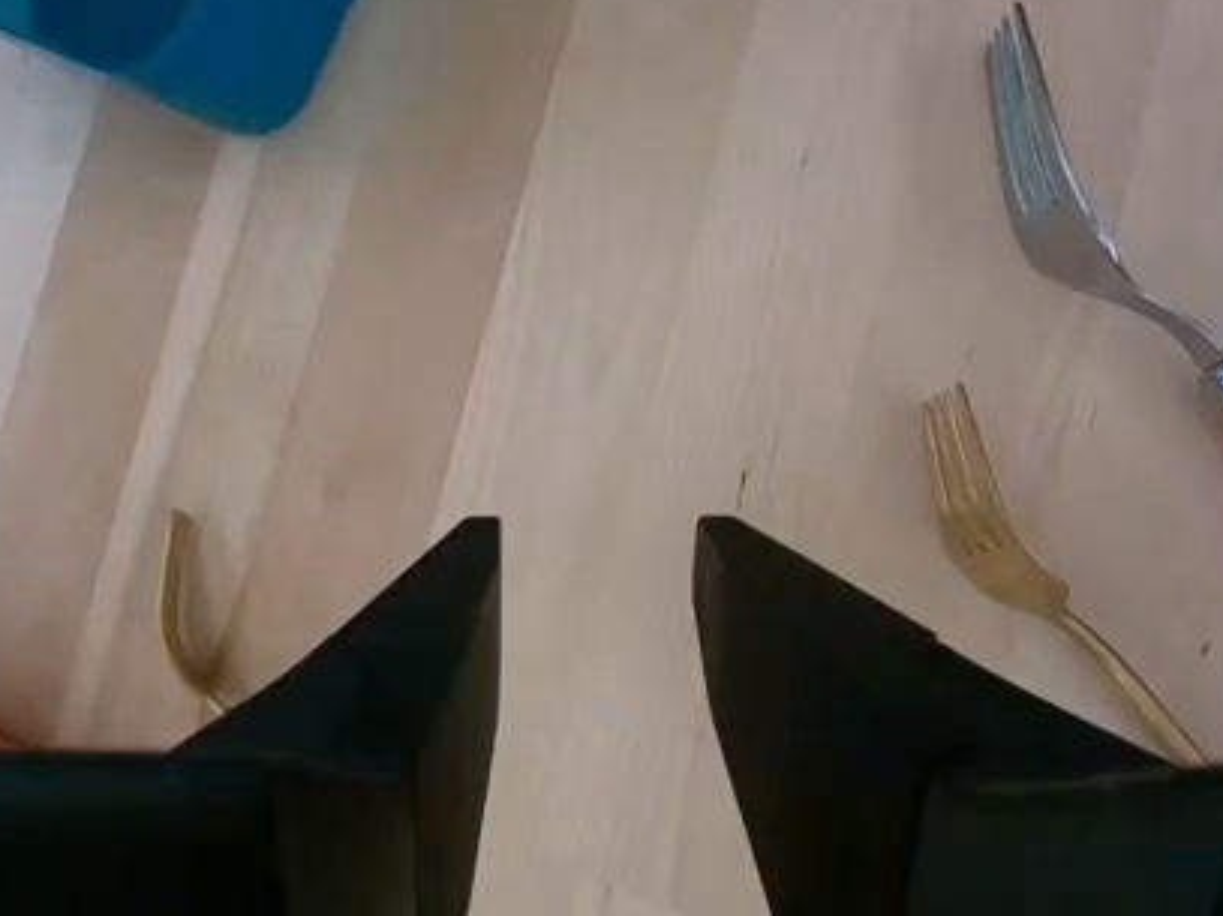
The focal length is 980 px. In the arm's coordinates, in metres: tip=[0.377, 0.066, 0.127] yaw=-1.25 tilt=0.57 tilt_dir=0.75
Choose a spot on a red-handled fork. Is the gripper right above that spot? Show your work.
Red-handled fork: pixel (1218, 376)
Spot straight below the gripper: (691, 550)
Error right in the picture ≈ 0.112 m
Error up in the picture ≈ 0.036 m
Picture right, in the arm's axes = (cos(yaw), sin(yaw)) = (cos(-1.25), sin(-1.25)) = (0.315, -0.949)
Picture up, in the arm's axes = (-sin(yaw), cos(yaw)) = (0.949, 0.315)
Move = error right × picture right + error up × picture up = 0.112 × (0.315, -0.949) + 0.036 × (0.949, 0.315) = (0.069, -0.095) m
Goal = tip + move = (0.377, 0.066) + (0.069, -0.095) = (0.446, -0.029) m
Distance to move = √(0.069² + (-0.095)²) = 0.117 m
Lined up (within 0.02 m)? 0.117 ≥ 0.02, so no
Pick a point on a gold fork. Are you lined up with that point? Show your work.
Gold fork: pixel (1026, 572)
Spot straight below the gripper: (691, 550)
Error right in the picture ≈ 0.073 m
Error up in the picture ≈ -0.005 m
Picture right, in the arm's axes = (cos(yaw), sin(yaw)) = (cos(-1.25), sin(-1.25)) = (0.315, -0.949)
Picture up, in the arm's axes = (-sin(yaw), cos(yaw)) = (0.949, 0.315)
Move = error right × picture right + error up × picture up = 0.073 × (0.315, -0.949) + (-0.005) × (0.949, 0.315) = (0.018, -0.071) m
Goal = tip + move = (0.377, 0.066) + (0.018, -0.071) = (0.395, -0.005) m
Distance to move = √(0.018² + (-0.071)²) = 0.073 m
Lined up (within 0.02 m)? 0.073 ≥ 0.02, so no
